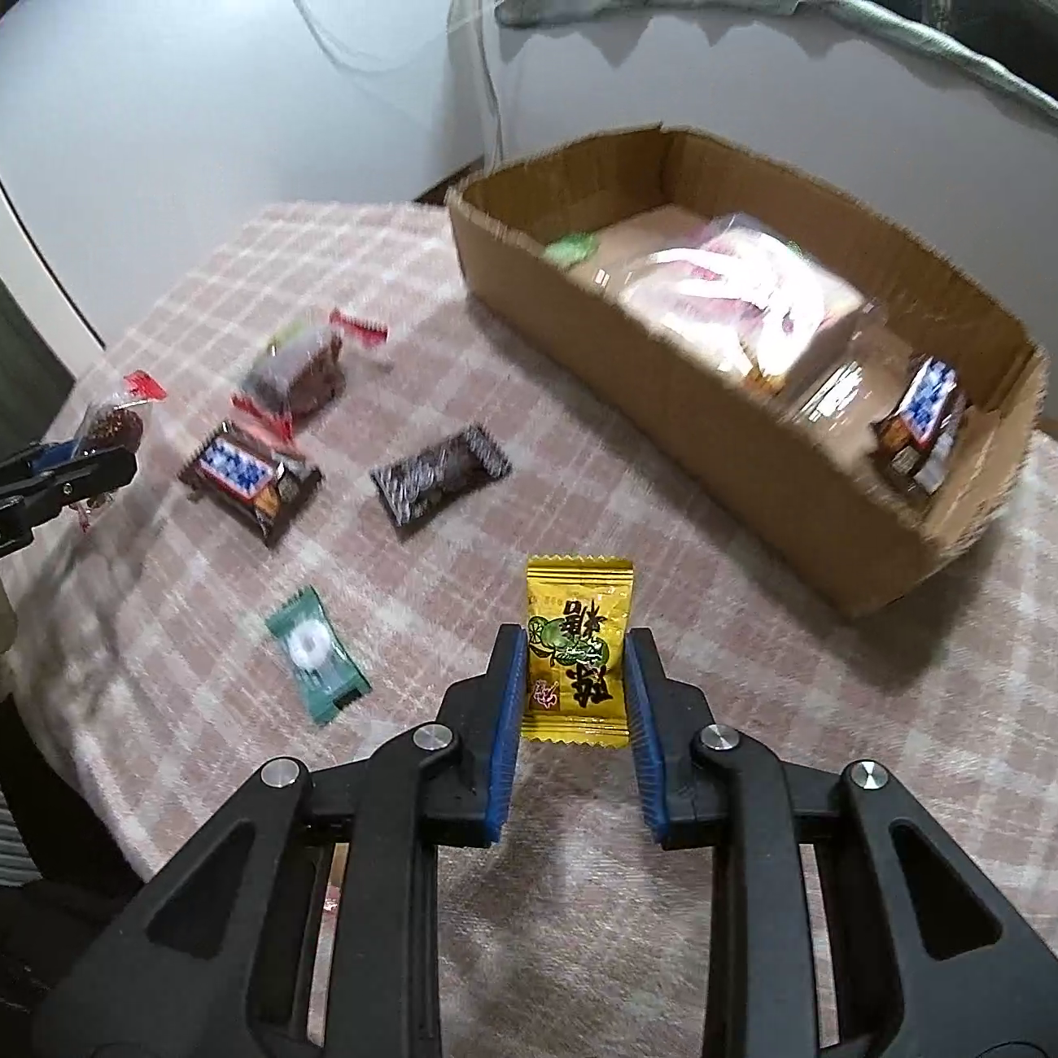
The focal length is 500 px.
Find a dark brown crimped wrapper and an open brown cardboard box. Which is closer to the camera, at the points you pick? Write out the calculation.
Dark brown crimped wrapper: pixel (435, 477), depth: about 18.7 cm
Open brown cardboard box: pixel (728, 391), depth: about 13.4 cm
Compare the depths: 13.4 < 18.7
Answer: open brown cardboard box
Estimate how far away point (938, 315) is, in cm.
19.1
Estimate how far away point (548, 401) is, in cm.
21.5
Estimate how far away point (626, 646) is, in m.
0.115
